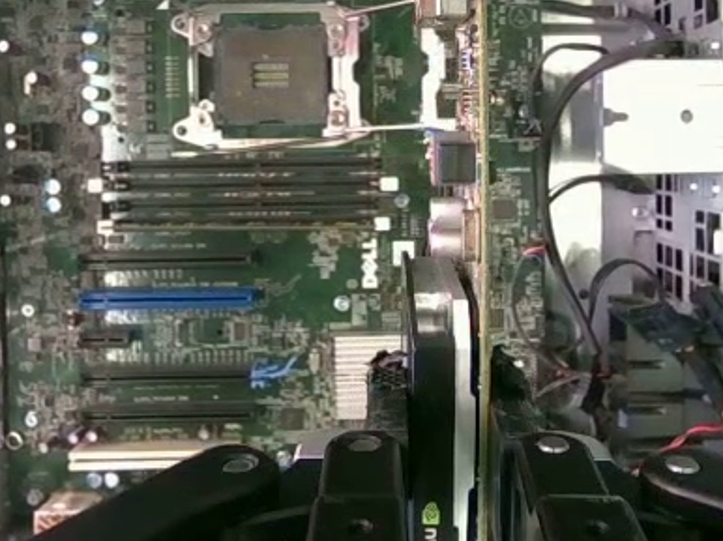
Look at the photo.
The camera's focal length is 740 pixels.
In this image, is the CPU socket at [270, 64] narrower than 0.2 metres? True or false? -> true
